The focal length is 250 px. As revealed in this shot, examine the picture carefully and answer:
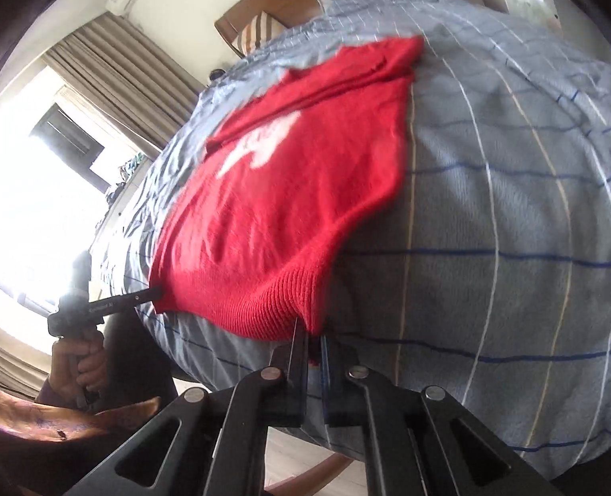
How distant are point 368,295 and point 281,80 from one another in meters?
0.46

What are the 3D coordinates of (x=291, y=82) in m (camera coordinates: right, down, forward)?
(-0.027, -0.310, 0.385)

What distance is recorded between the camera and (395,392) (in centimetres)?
6.2

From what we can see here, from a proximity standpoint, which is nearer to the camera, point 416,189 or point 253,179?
point 416,189

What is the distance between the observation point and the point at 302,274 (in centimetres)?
11.6

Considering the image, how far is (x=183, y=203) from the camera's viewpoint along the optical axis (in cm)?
31.6

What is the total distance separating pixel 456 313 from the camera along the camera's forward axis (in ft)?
0.32

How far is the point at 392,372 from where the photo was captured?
11.1 cm

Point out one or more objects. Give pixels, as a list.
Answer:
- wooden headboard [268, 5]

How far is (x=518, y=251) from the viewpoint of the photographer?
3.31 inches

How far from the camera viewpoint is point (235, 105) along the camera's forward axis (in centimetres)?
56.6

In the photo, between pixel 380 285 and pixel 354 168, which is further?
pixel 354 168

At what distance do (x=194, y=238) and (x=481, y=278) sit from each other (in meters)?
0.25

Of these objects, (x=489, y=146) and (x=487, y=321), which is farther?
(x=489, y=146)

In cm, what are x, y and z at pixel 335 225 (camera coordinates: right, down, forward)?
(1.6, -1.2, 13.0)

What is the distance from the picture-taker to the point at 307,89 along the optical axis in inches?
10.73

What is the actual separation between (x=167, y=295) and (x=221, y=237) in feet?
0.44

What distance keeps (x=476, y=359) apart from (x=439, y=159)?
0.370ft
